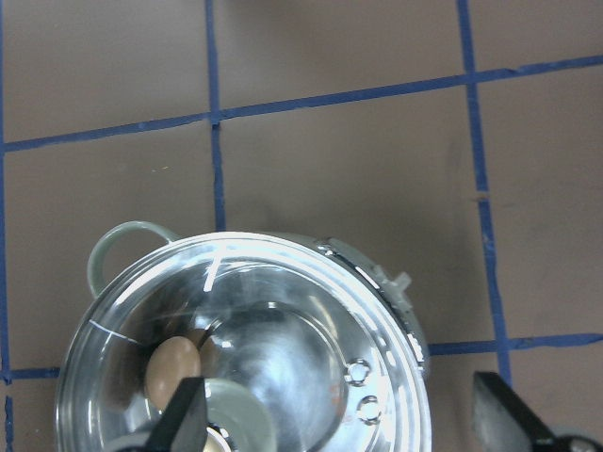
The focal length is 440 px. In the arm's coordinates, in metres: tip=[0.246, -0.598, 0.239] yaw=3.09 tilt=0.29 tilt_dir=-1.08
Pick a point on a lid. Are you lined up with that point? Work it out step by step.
Lid: at (284, 325)
Spot straight below the gripper: (360, 325)
Offset right in the image ≈ -0.061 m
Offset up in the image ≈ 0.005 m
Image right, in the arm's axes = (cos(yaw), sin(yaw)) = (cos(3.09), sin(3.09)) = (-0.999, 0.052)
Image up, in the arm's axes = (-sin(yaw), cos(yaw)) = (-0.052, -0.999)
Move = offset right × image right + offset up × image up = -0.061 × (-0.999, 0.052) + 0.005 × (-0.052, -0.999) = (0.061, -0.008) m
Target = tip + move = (0.246, -0.598) + (0.061, -0.008) = (0.307, -0.606) m
Length of the move = √(0.061² + (-0.008)²) = 0.062 m
Lined up (within 0.02 m)? 0.062 ≥ 0.02, so no
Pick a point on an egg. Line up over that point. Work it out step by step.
Egg: at (174, 362)
Spot straight below the gripper: (360, 325)
Offset right in the image ≈ -0.143 m
Offset up in the image ≈ -0.020 m
Image right, in the arm's axes = (cos(yaw), sin(yaw)) = (cos(3.09), sin(3.09)) = (-0.999, 0.052)
Image up, in the arm's axes = (-sin(yaw), cos(yaw)) = (-0.052, -0.999)
Move = offset right × image right + offset up × image up = -0.143 × (-0.999, 0.052) + (-0.020) × (-0.052, -0.999) = (0.144, 0.013) m
Target = tip + move = (0.246, -0.598) + (0.144, 0.013) = (0.390, -0.585) m
Length of the move = √(0.144² + 0.013²) = 0.145 m
Lined up before moving (within 0.02 m)? 0.145 ≥ 0.02, so no
